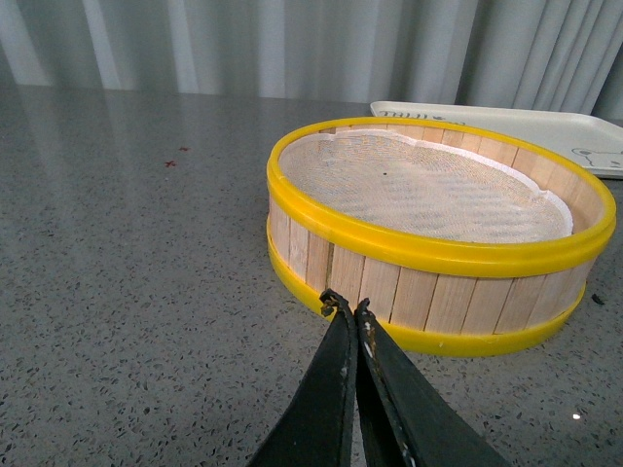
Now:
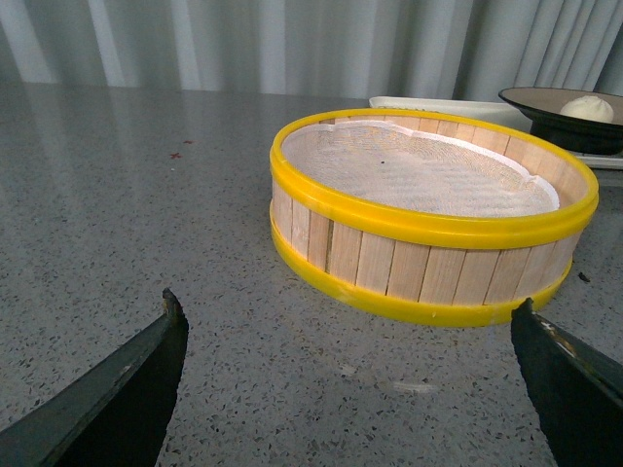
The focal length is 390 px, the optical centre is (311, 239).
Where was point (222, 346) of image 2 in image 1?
[213, 380]
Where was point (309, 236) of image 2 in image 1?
[307, 258]
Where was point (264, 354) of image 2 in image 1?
[258, 389]
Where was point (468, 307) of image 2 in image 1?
[478, 337]
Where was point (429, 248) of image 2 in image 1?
[437, 276]
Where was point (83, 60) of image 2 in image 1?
[78, 62]
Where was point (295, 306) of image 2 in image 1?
[292, 333]
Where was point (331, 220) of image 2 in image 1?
[331, 243]
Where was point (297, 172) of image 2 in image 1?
[295, 190]
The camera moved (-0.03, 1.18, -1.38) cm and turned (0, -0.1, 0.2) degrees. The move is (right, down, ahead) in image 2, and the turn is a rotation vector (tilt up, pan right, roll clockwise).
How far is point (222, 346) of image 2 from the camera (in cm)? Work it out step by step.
Same point in image 1: (213, 380)
Lens distortion: small
Corrected for the turn = (213, 380) rotated by (0, 0.1, -0.2) degrees = (214, 380)
Parallax in y = 380 - 346 = 34 px
Pixels from centre = 380 - 239 = 141 px
Depth = (focal length × move down - pixels from centre × move ahead) / parallax = (390 × 1.18 - 141 × (-1.38)) / 34 = (460.2 - (-194.58)) / 34 = 654.78 / 34 = 19.3 cm
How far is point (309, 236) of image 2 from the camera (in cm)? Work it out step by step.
Same point in image 1: (307, 258)
Lens distortion: small
Corrected for the turn = (307, 258) rotated by (0, 0.1, -0.2) degrees = (308, 258)
Parallax in y = 258 - 236 = 22 px
Pixels from centre = 258 - 239 = 19 px
Depth = (focal length × move down - pixels from centre × move ahead) / parallax = (390 × 1.18 - 19 × (-1.38)) / 22 = (460.2 - (-26.22)) / 22 = 486.42 / 22 = 22.1 cm
